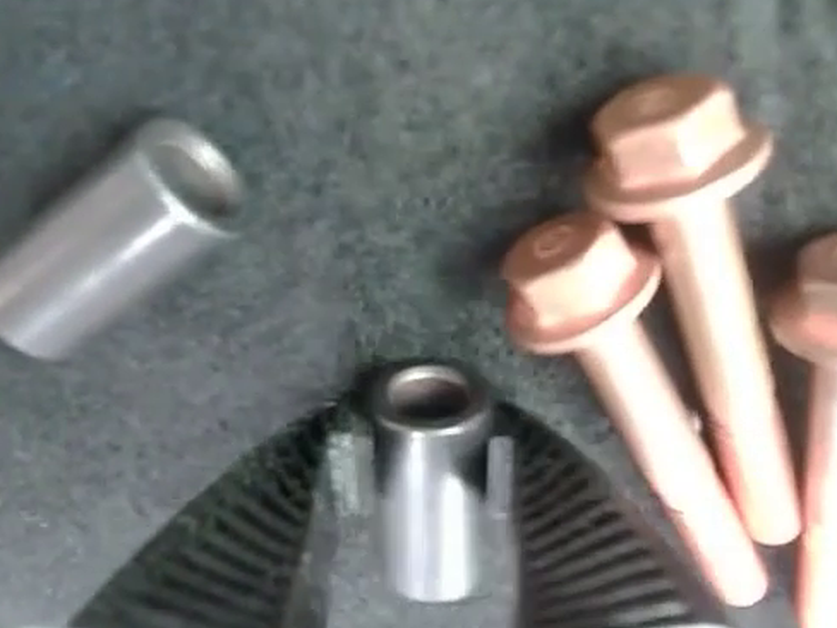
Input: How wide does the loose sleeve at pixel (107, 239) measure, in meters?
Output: 0.019 meters
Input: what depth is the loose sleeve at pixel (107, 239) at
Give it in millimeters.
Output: 119 millimeters
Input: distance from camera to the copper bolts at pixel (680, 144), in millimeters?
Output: 106 millimeters
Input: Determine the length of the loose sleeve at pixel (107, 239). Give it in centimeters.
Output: 4.8 centimeters
